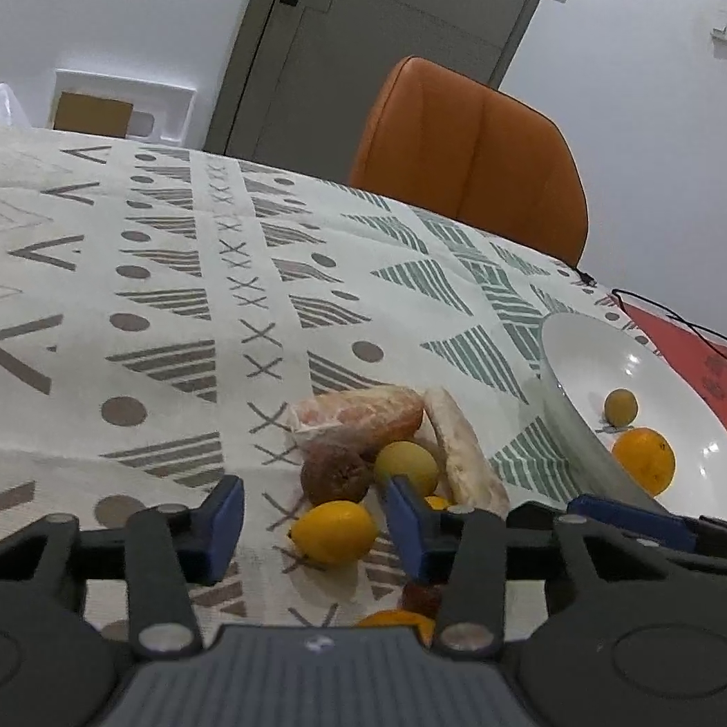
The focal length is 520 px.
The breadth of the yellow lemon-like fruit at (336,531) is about 2.6 centimetres.
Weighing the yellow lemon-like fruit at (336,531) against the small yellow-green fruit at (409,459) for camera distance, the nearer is the yellow lemon-like fruit.
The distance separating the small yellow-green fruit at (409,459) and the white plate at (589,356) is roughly 21.8 centimetres.
